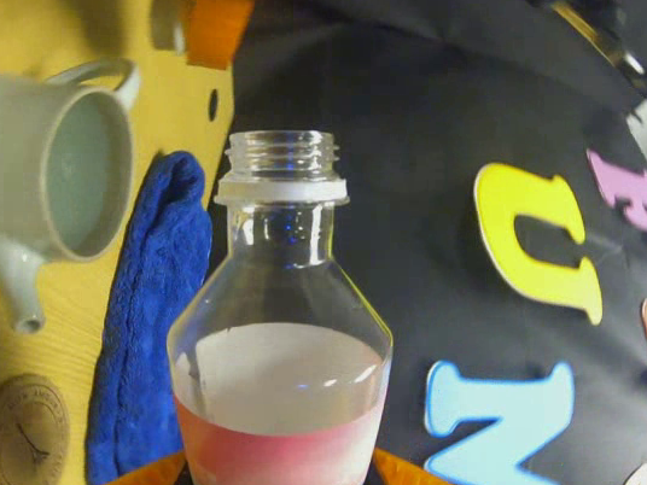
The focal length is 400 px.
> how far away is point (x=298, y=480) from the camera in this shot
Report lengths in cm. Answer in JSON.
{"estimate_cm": 7.9}
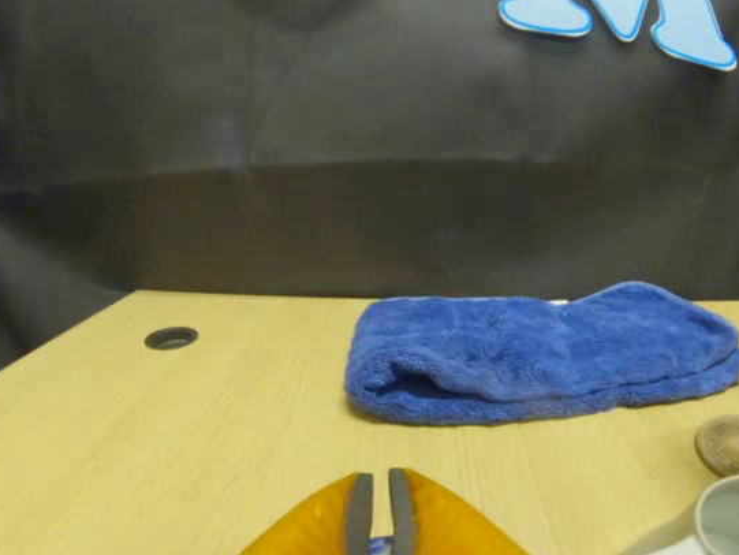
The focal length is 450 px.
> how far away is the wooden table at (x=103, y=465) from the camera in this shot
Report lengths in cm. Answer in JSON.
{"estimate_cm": 21.9}
